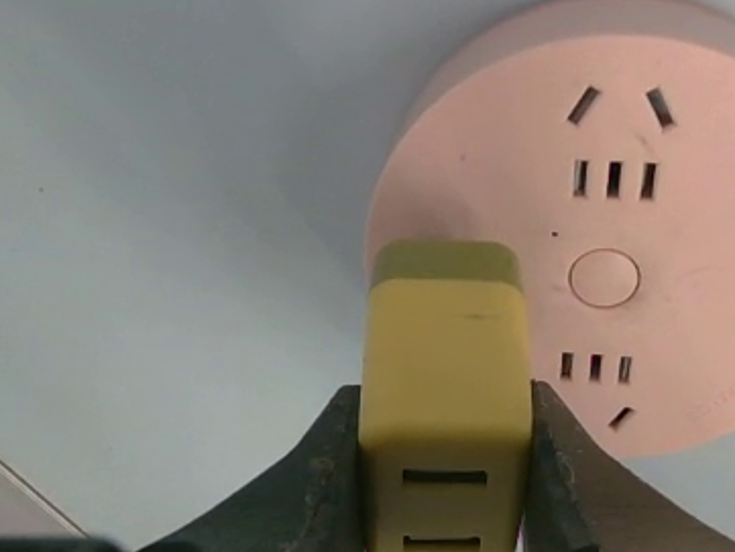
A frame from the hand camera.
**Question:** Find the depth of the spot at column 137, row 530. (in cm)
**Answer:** 29.7 centimeters

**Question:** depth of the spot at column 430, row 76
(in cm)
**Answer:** 17.6 centimeters

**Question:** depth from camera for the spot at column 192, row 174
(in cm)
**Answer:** 20.6 centimeters

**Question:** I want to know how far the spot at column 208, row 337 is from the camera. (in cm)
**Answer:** 23.5 centimeters

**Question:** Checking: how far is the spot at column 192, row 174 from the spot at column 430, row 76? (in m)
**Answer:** 0.067 meters

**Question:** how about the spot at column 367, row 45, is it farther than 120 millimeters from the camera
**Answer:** Yes

